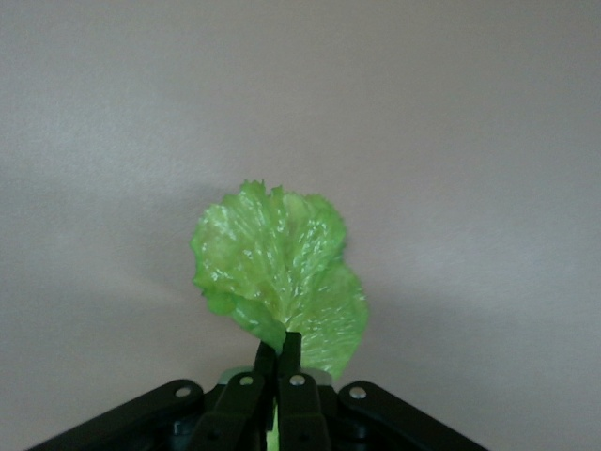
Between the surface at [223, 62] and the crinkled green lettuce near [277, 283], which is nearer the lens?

The crinkled green lettuce near [277, 283].

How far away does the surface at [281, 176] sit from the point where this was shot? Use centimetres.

Approx. 22.4 centimetres.

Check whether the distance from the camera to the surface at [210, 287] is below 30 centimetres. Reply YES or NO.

YES.

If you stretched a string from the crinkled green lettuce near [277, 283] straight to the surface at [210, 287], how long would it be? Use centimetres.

Approx. 3.0 centimetres.

